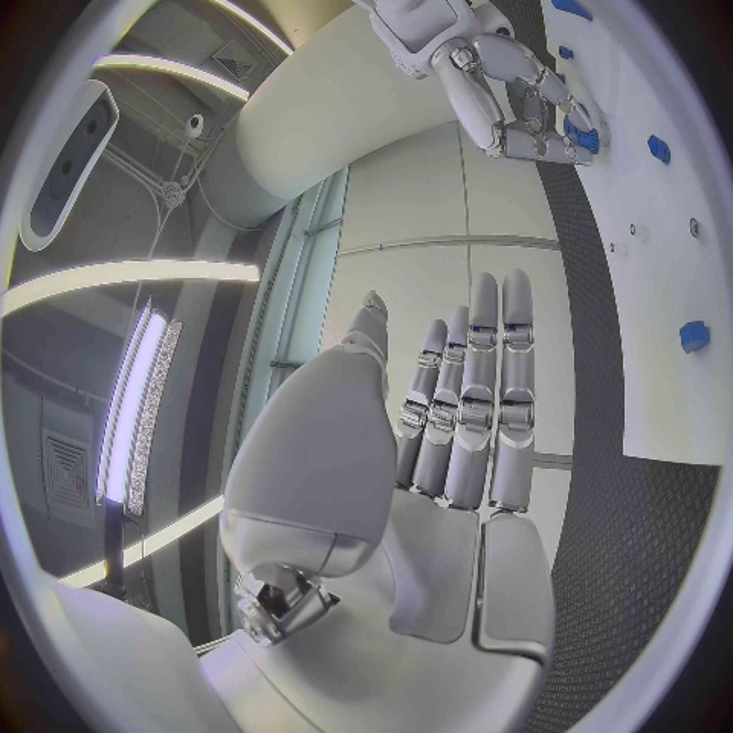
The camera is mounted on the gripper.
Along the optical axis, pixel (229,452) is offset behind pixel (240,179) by 31 cm.
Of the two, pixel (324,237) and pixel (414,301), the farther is pixel (324,237).
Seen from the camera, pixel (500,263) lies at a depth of 76 cm.
